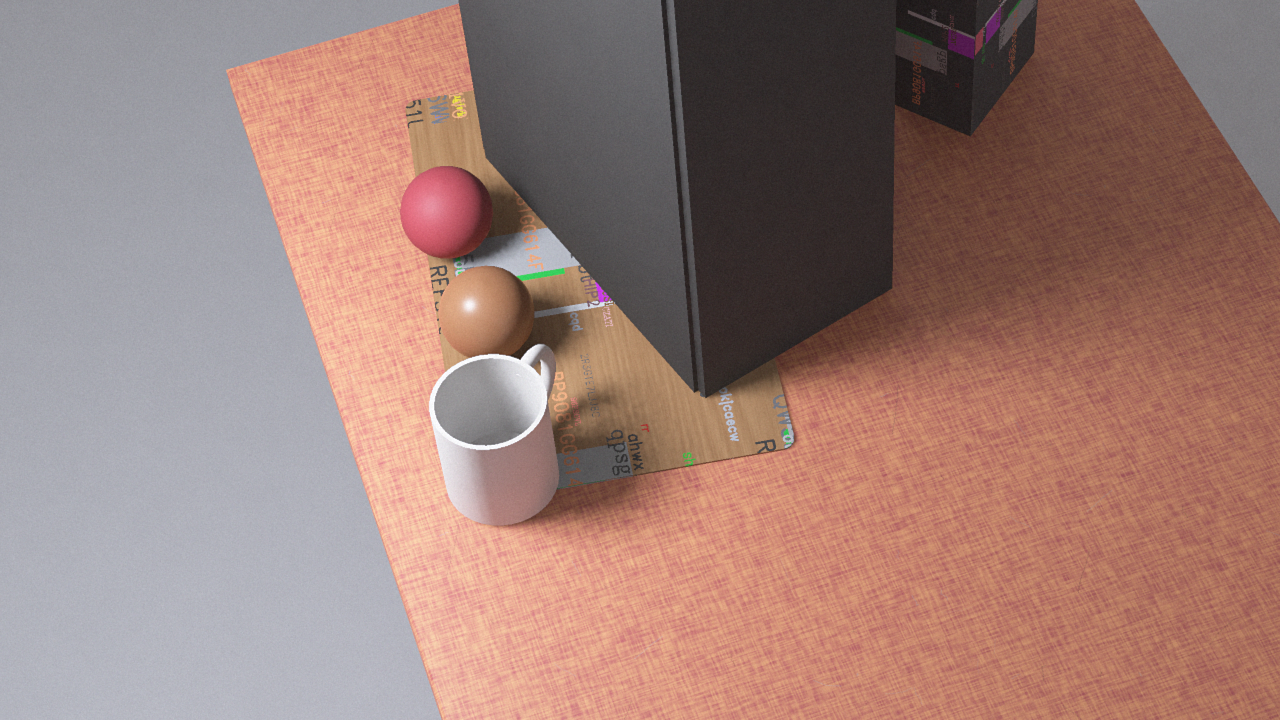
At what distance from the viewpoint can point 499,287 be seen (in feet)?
5.964

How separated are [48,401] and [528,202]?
0.960 metres

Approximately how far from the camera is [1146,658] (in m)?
1.682

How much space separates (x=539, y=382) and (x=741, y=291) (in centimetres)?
15.0

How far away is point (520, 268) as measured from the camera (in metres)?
1.911

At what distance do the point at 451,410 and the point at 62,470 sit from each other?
101.4 cm

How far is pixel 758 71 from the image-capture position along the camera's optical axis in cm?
161.6

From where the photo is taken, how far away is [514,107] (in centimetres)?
186.0

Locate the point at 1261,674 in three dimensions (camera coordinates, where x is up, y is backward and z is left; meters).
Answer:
(-0.198, -1.670, -0.392)

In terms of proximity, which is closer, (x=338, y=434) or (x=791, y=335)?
(x=791, y=335)

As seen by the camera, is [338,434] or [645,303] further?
[338,434]

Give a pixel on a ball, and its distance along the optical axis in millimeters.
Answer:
(446, 212), 1870 millimeters

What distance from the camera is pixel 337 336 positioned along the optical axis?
1886 mm

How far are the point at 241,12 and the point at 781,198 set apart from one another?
147.3 centimetres

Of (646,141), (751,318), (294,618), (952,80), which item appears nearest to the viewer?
(646,141)

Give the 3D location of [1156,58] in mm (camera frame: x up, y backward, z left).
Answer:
(227, -1996, -389)

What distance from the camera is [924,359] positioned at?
183.8cm

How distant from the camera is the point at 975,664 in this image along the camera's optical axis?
66.46 inches
